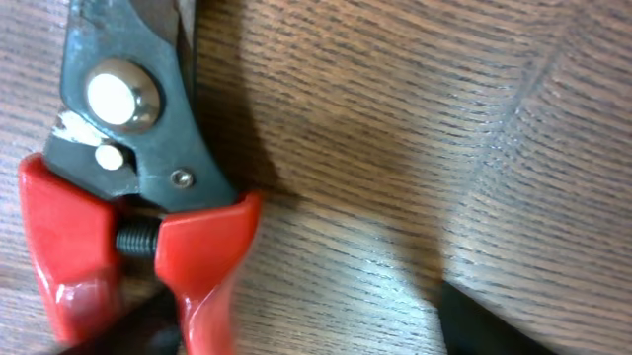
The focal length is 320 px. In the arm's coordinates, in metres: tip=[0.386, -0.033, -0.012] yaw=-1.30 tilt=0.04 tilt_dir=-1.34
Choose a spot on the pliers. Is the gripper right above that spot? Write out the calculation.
Pliers: at (128, 193)
Spot straight below the gripper: (312, 288)
Error right in the image ~ -0.041 m
Error up in the image ~ 0.037 m
Image right, in the arm's axes = (cos(yaw), sin(yaw)) = (cos(-1.30), sin(-1.30)) = (0.267, -0.964)
Image up, in the arm's axes = (-sin(yaw), cos(yaw)) = (0.964, 0.267)
Move = error right * image right + error up * image up = -0.041 * (0.267, -0.964) + 0.037 * (0.964, 0.267) = (0.025, 0.049) m
New position = tip + move = (0.386, -0.033) + (0.025, 0.049) = (0.411, 0.016) m
Distance to move = sqrt(0.025**2 + 0.049**2) = 0.055 m
Lined up (within 0.02 m)? 0.055 >= 0.02, so no
